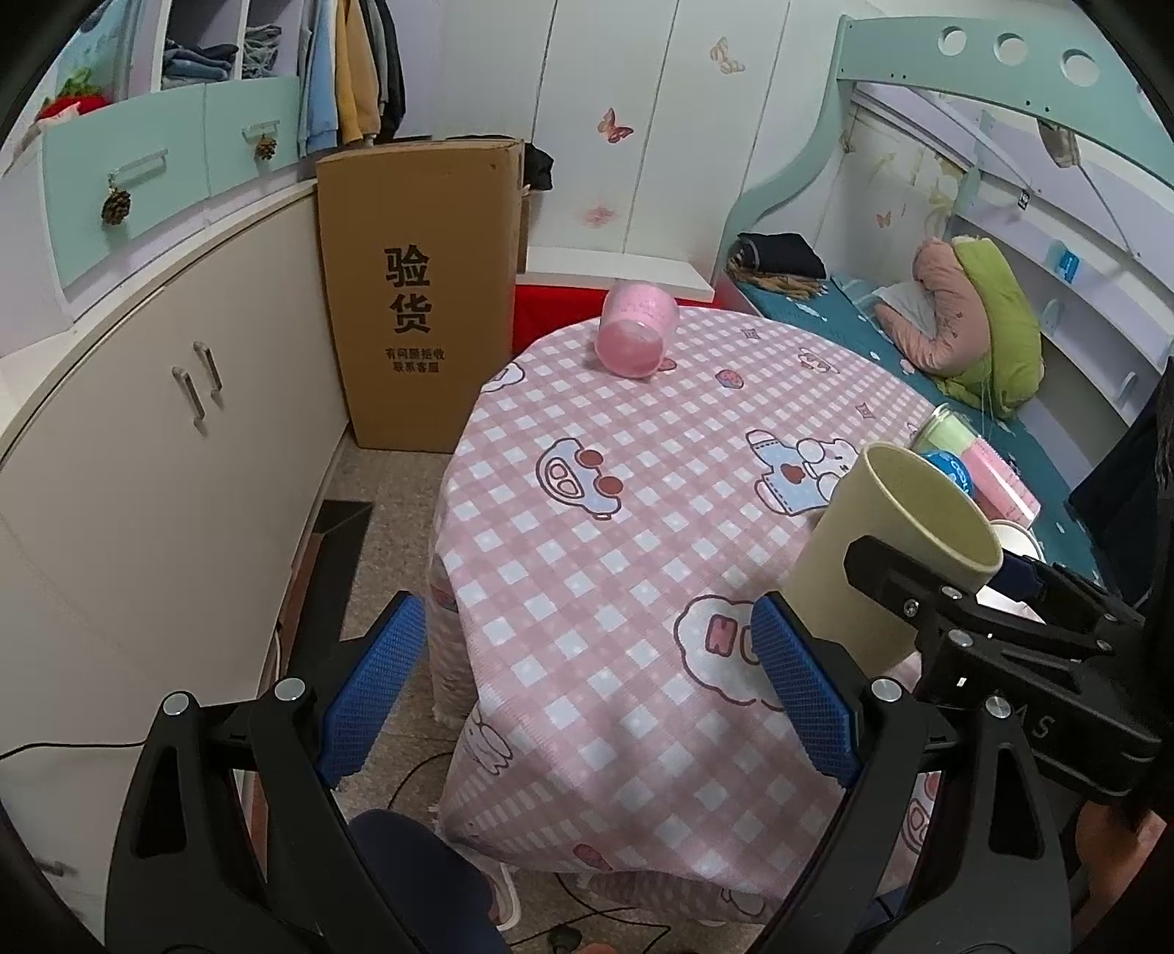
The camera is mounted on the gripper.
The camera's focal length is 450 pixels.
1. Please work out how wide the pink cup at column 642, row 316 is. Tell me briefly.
I'd estimate 0.055 m.
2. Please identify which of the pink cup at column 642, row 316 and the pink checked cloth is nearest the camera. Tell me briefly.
I'd say the pink checked cloth.
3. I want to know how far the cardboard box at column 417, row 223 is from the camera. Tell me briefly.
0.794 m from the camera.
